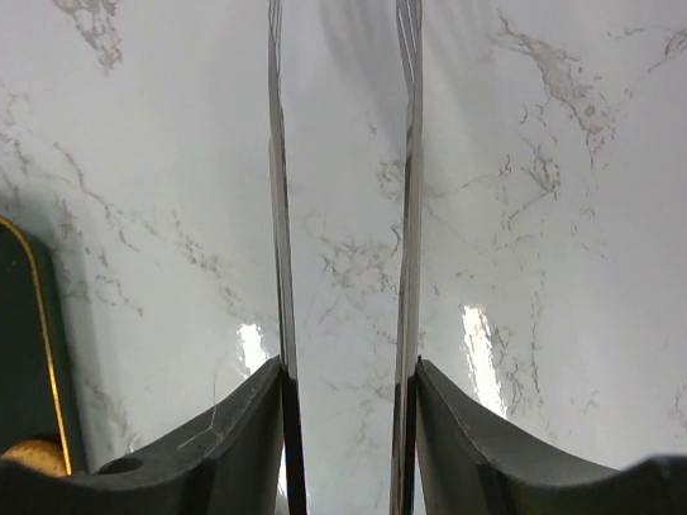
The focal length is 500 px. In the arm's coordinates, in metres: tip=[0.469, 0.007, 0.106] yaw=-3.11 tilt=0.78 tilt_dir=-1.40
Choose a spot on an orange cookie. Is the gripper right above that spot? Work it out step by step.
Orange cookie: at (37, 454)
Where the gripper would land: (376, 327)
Error right in the picture ≈ -0.181 m
Error up in the picture ≈ -0.070 m
Picture right, in the arm's axes = (cos(yaw), sin(yaw)) = (cos(-3.11), sin(-3.11)) = (-1.000, -0.032)
Picture up, in the arm's axes = (-sin(yaw), cos(yaw)) = (0.032, -1.000)
Move = error right * picture right + error up * picture up = -0.181 * (-1.000, -0.032) + (-0.070) * (0.032, -1.000) = (0.179, 0.076) m
Goal = tip + move = (0.469, 0.007) + (0.179, 0.076) = (0.648, 0.083) m
Length of the move = sqrt(0.179^2 + 0.076^2) = 0.194 m
Lined up (within 0.02 m)? 0.194 >= 0.02, so no
